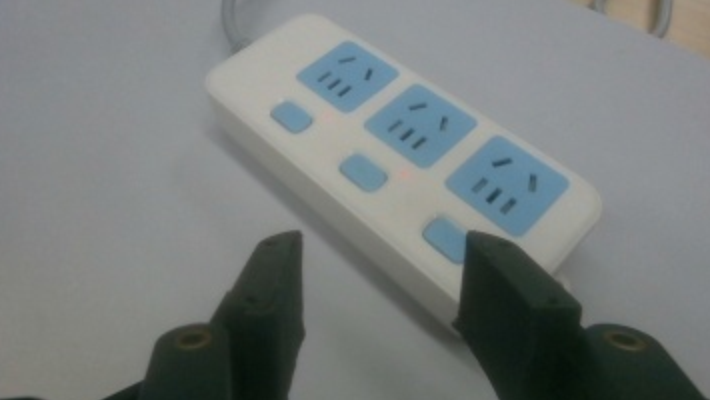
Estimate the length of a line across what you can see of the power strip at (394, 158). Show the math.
Real size: about 7.3 cm
Edges: (334, 227), (449, 96)
Size in the image = sqrt((449 - 334)^2 + (227 - 96)^2) = 174 px
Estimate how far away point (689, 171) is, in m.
0.196
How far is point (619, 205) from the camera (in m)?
0.189
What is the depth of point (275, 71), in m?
0.196
